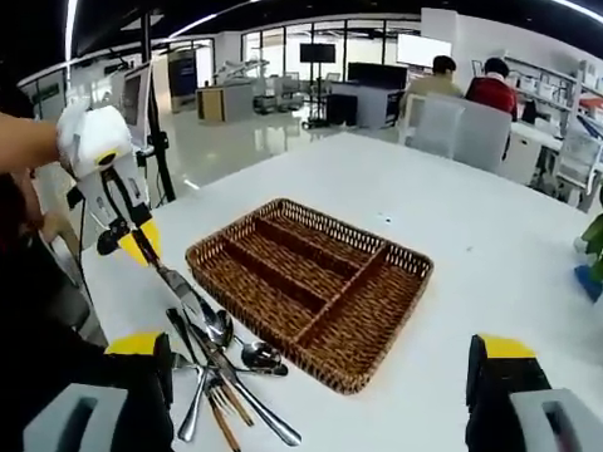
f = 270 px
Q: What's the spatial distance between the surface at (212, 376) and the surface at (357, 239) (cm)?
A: 34.1 cm.
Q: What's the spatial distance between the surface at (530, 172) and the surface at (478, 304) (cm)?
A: 263.4 cm.
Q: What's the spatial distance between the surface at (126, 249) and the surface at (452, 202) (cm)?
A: 76.1 cm.
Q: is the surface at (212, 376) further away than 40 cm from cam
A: No.
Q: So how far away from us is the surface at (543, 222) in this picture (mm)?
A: 564 mm.
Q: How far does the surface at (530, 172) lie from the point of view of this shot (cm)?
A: 191.2 cm.
